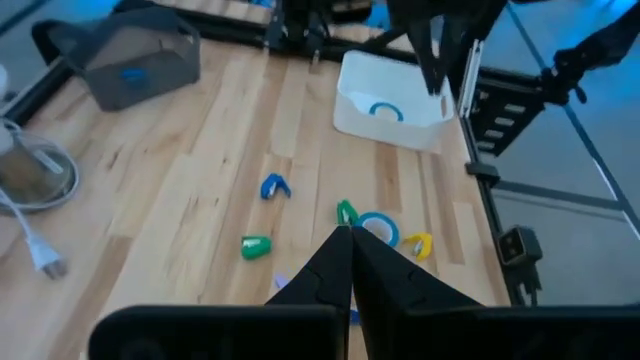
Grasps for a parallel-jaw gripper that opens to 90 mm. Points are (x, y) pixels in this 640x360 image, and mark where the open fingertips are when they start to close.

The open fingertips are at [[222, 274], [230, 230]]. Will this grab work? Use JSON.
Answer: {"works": false, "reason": "misses"}

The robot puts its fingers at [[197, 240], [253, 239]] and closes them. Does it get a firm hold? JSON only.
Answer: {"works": false, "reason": "finger_hits_object"}

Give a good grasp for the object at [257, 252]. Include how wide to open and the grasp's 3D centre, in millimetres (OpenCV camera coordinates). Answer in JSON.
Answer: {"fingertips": [[255, 233], [256, 266]], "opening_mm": 47, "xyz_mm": [-85, 85, 417]}

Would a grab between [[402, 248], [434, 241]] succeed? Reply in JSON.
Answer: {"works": true}

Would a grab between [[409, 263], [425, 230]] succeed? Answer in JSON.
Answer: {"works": true}

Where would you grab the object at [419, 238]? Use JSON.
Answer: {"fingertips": [[402, 232], [434, 259]]}

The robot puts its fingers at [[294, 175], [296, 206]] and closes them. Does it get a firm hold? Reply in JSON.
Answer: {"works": false, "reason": "misses"}

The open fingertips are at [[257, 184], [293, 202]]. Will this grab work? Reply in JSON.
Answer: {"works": true}

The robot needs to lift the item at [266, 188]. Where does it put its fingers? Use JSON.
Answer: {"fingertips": [[266, 169], [278, 209]]}

